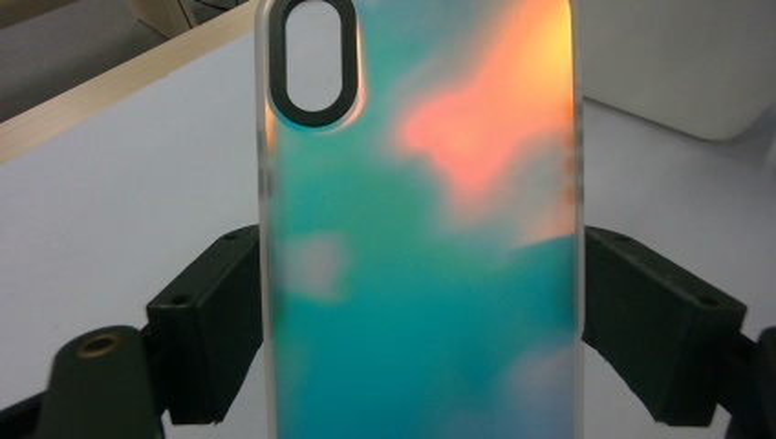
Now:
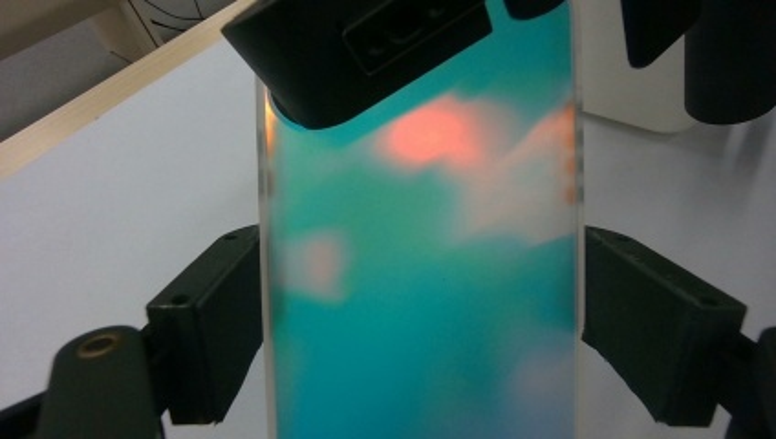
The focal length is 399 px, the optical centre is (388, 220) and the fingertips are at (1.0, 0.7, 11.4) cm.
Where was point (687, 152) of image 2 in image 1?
[730, 161]
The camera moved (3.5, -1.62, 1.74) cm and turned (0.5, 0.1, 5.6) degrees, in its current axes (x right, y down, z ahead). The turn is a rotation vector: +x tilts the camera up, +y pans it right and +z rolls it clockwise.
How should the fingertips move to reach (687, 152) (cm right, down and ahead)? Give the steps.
Match in image 1: (730, 161)
Lens distortion: small
Without the rotation = (730, 161) rotated by (-0.5, -0.1, -5.6) degrees = (721, 132)
Parallax in x = 721 - 687 = 34 px
Pixels from centre = 721 - 388 = 333 px
Depth = (focal length * move right - pixels from centre * move ahead) / parallax = (399 * 3.5 - 333 * 1.74) / 34 = (1396.5 - 579.42) / 34 = 817.08 / 34 = 24.0 cm
Right of the camera ≈ 18.2 cm
Down from the camera ≈ -4.1 cm
From the fingertips = (right, down, depth) - fingertips = (18.2, -4.1, 24.0) - (1.0, 0.7, 11.4) = (17.2, -4.8, 12.6) cm
Between the fingers? no
